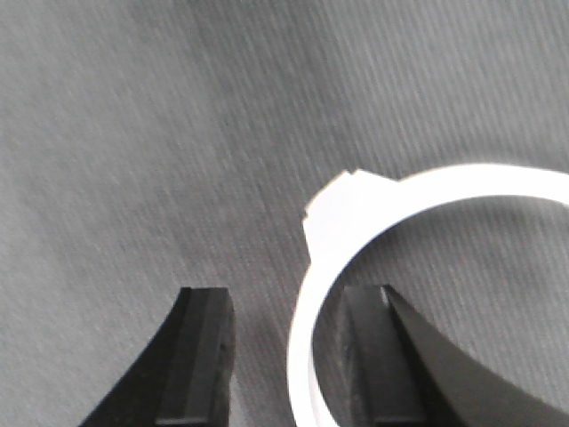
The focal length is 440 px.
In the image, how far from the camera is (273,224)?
0.14 m

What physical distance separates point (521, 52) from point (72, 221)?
15.3 centimetres

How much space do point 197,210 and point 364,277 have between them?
0.196ft

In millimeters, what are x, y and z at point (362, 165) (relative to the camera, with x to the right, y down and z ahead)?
(25, -11, 137)

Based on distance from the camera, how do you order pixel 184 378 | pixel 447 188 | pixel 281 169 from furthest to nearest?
1. pixel 281 169
2. pixel 447 188
3. pixel 184 378

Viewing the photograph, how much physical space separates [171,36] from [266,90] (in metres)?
0.04

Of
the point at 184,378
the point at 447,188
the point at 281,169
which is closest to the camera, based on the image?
the point at 184,378

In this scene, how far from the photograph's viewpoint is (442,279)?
0.454 feet

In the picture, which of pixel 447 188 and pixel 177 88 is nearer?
pixel 447 188

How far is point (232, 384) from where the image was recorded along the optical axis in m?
0.16

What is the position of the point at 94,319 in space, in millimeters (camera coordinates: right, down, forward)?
(-68, 44, 161)

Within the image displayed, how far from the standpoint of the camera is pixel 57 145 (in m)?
0.15

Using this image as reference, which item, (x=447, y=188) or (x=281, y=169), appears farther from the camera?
(x=281, y=169)

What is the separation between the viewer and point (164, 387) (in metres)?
0.08

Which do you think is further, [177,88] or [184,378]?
[177,88]

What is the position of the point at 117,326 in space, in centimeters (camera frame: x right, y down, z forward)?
(-6.0, 4.6, 16.0)

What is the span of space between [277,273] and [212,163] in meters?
0.04

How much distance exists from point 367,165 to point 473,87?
37mm

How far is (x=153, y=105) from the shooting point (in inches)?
5.70

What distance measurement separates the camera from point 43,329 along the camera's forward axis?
0.540 ft

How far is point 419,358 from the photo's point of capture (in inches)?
3.17

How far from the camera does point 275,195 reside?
0.468 ft

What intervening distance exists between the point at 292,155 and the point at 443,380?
84mm
